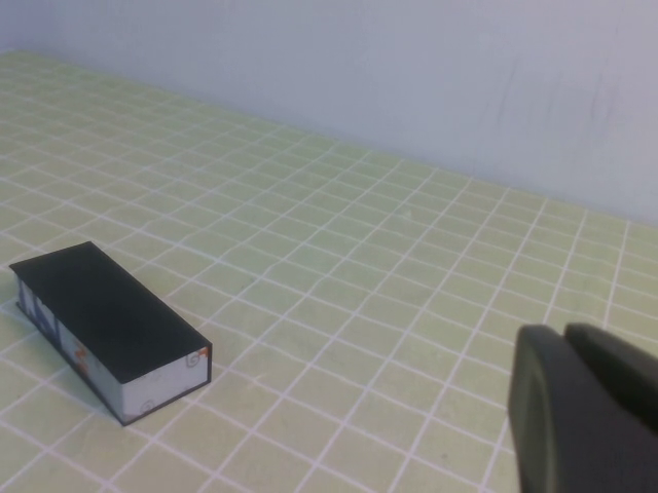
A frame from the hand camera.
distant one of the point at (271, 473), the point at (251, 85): The point at (251, 85).
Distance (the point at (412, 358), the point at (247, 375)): 5 in.
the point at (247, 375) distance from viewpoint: 19 in.
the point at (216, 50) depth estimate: 37 in.
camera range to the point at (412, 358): 21 in.
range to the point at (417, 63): 32 in.
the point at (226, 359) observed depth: 20 in.
